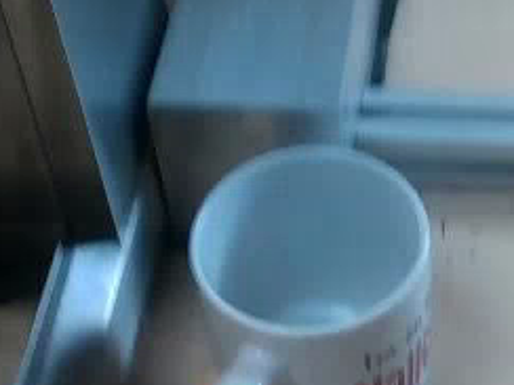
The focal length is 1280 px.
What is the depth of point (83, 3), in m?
0.45
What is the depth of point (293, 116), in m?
0.50
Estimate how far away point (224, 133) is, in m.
0.51
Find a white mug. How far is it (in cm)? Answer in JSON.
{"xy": [308, 242], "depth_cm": 48.1}
